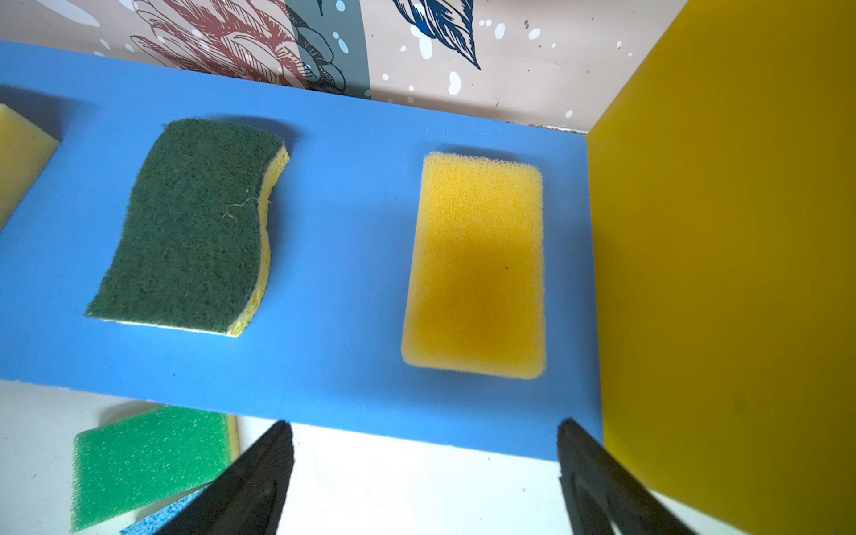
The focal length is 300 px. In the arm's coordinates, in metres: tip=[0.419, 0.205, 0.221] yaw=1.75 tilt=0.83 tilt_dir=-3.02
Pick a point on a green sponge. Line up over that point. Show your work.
Green sponge: pixel (185, 277)
Spot straight below the gripper: (416, 415)
Gap right in the picture ≈ -0.114 m
Gap up in the picture ≈ 0.060 m
Picture right, in the arm's axes = (cos(yaw), sin(yaw)) = (cos(1.75), sin(1.75)) = (-0.178, 0.984)
Picture up, in the arm's axes = (-sin(yaw), cos(yaw)) = (-0.984, -0.178)
Move = gap right × picture right + gap up × picture up = -0.114 × (-0.178, 0.984) + 0.060 × (-0.984, -0.178) = (-0.039, -0.123) m
New position = tip + move = (0.419, 0.205) + (-0.039, -0.123) = (0.380, 0.082) m
Distance to move = √((-0.039)² + (-0.123)²) = 0.129 m
Lined up before moving (within 0.02 m)? 0.129 ≥ 0.02, so no
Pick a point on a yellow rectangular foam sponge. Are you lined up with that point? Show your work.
Yellow rectangular foam sponge: pixel (474, 316)
Spot straight below the gripper: (416, 415)
Gap right in the picture ≈ 0.026 m
Gap up in the picture ≈ 0.043 m
Picture right, in the arm's axes = (cos(yaw), sin(yaw)) = (cos(1.75), sin(1.75)) = (-0.178, 0.984)
Picture up, in the arm's axes = (-sin(yaw), cos(yaw)) = (-0.984, -0.178)
Move = gap right × picture right + gap up × picture up = 0.026 × (-0.178, 0.984) + 0.043 × (-0.984, -0.178) = (-0.047, 0.018) m
New position = tip + move = (0.419, 0.205) + (-0.047, 0.018) = (0.372, 0.223) m
Distance to move = √((-0.047)² + 0.018²) = 0.050 m
Lined up (within 0.02 m)? 0.050 ≥ 0.02, so no
